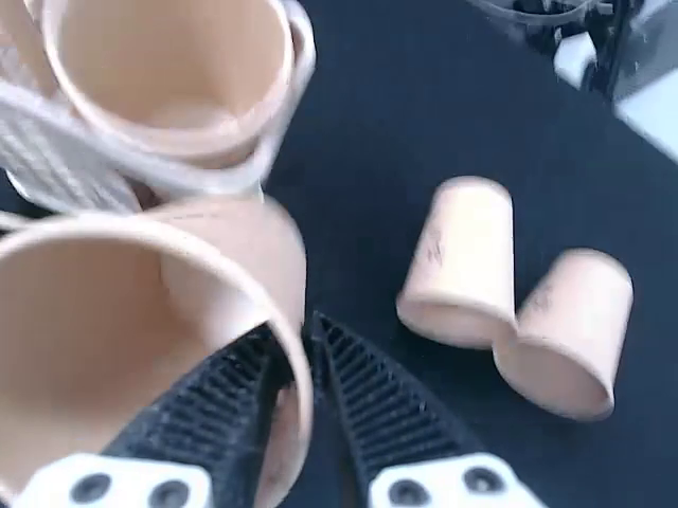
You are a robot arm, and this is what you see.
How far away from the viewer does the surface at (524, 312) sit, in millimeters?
Depth: 310 mm.

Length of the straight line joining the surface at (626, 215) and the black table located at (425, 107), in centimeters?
roughly 18.8 cm

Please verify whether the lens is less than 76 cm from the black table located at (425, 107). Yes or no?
yes

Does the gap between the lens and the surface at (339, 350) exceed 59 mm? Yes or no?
yes

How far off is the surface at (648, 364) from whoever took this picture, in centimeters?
Its depth is about 36.9 cm.

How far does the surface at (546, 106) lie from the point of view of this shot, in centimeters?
About 39.6 cm from the camera.

